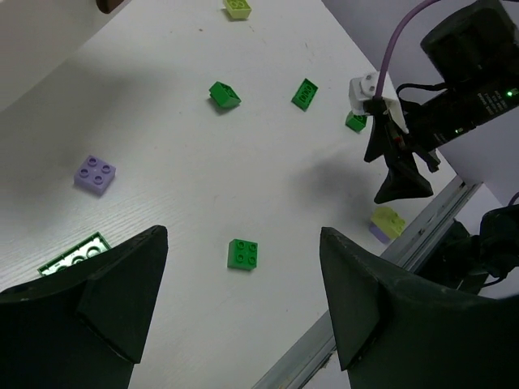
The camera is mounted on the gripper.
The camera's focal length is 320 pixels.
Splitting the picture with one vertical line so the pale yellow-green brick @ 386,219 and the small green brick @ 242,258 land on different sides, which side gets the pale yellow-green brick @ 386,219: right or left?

right

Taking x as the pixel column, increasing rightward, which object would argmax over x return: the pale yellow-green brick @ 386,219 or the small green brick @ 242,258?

the pale yellow-green brick

